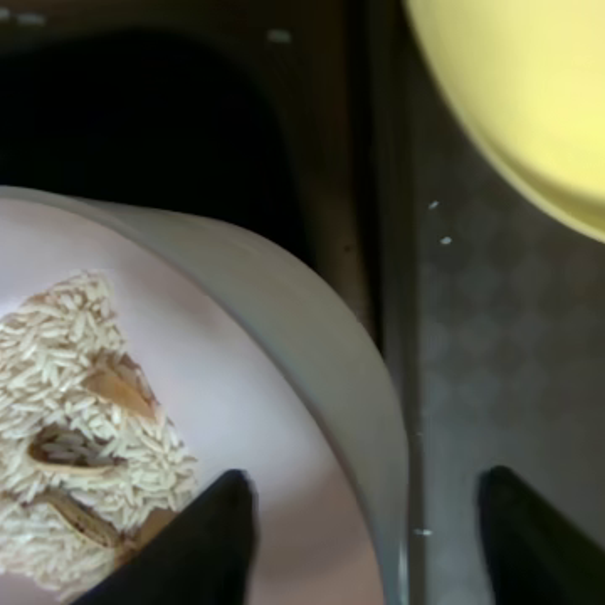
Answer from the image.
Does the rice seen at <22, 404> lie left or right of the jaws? Left, judging by the image.
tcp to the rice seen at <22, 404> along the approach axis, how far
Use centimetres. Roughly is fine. Looks like 3cm.
